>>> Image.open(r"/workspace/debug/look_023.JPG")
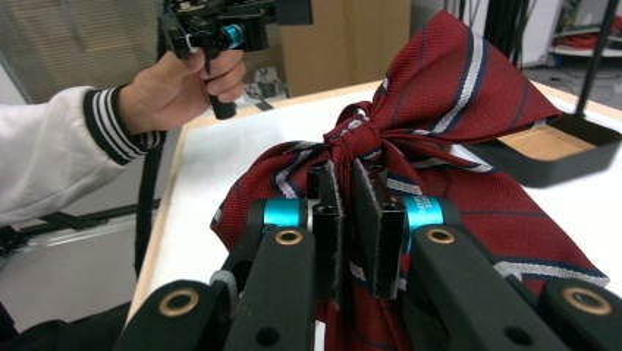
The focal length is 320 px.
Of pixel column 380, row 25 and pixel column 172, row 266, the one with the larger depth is pixel column 380, row 25.
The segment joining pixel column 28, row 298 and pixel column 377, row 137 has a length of 66.7 in.
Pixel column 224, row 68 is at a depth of 11.9 in.
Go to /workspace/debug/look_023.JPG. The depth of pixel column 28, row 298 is 49.2 in.
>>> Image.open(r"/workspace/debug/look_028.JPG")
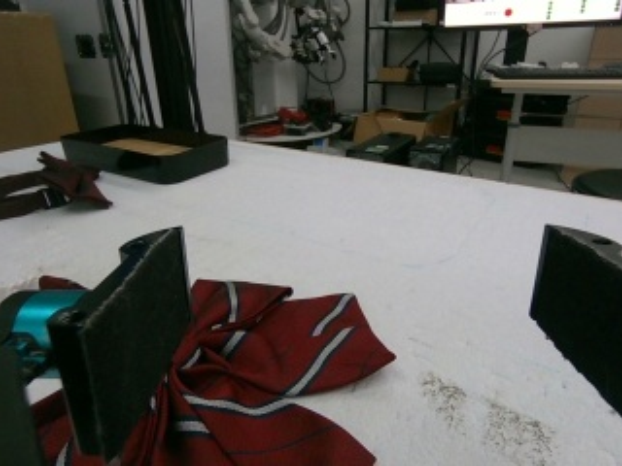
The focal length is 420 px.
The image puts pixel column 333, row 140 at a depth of 126.6 in.
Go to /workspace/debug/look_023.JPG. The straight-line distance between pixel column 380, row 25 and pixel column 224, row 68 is 64.5 in.
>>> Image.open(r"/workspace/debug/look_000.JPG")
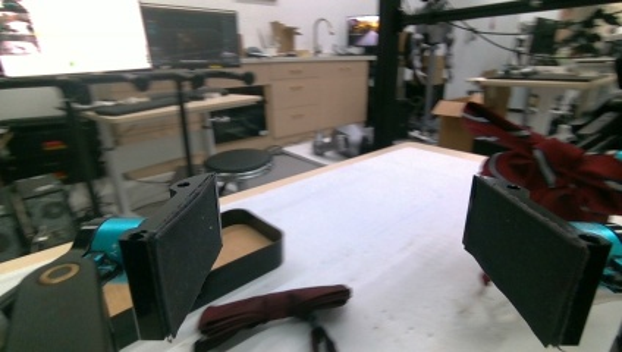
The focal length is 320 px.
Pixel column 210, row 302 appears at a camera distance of 11.0 in.
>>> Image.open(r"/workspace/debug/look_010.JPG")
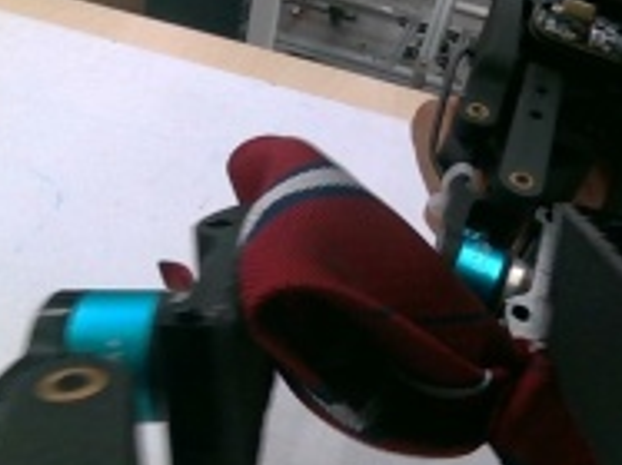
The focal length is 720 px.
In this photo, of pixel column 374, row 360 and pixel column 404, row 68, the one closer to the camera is pixel column 374, row 360.
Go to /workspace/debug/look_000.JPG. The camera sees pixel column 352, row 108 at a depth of 144.1 in.
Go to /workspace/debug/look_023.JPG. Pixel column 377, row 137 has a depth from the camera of 3.6 in.
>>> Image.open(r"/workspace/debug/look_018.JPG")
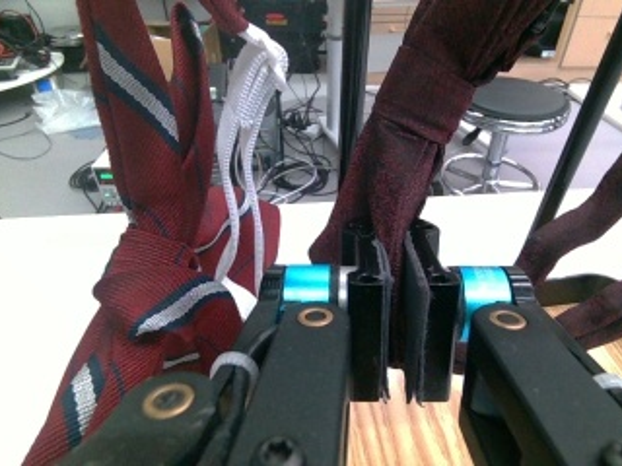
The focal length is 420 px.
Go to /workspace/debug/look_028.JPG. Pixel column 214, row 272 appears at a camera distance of 10.5 in.
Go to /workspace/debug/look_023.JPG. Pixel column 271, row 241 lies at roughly 2.6 in from the camera.
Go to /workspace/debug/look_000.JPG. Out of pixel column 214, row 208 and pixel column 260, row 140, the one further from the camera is pixel column 260, row 140.
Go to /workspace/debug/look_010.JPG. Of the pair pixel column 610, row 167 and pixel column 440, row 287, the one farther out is pixel column 610, row 167.
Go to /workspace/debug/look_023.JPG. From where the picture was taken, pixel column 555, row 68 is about 88.2 in away.
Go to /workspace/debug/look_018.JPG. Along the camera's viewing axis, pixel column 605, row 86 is 5.4 in out.
